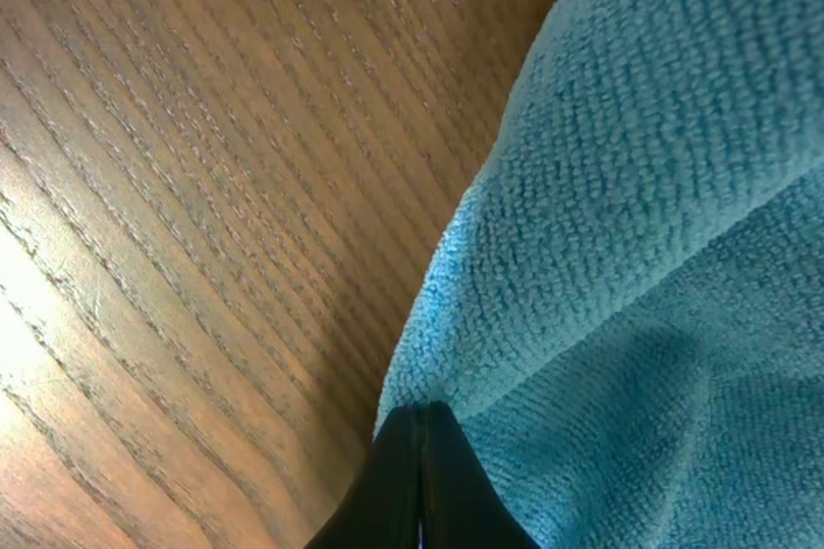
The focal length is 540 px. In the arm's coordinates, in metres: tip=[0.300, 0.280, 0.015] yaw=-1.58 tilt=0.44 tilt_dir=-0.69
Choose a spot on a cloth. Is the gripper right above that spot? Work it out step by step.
Cloth: at (671, 340)
Spot straight below the gripper: (379, 395)
Error right in the picture ≈ 0.059 m
Error up in the picture ≈ 0.015 m
Picture right, in the arm's axes = (cos(yaw), sin(yaw)) = (cos(-1.58), sin(-1.58)) = (-0.009, -1.000)
Picture up, in the arm's axes = (-sin(yaw), cos(yaw)) = (1.000, -0.009)
Move = error right × picture right + error up × picture up = 0.059 × (-0.009, -1.000) + 0.015 × (1.000, -0.009) = (0.014, -0.059) m
Goal = tip + move = (0.300, 0.280) + (0.014, -0.059) = (0.314, 0.221) m
Distance to move = √(0.014² + (-0.059)²) = 0.061 m
Lined up (within 0.02 m)? 0.061 ≥ 0.02, so no
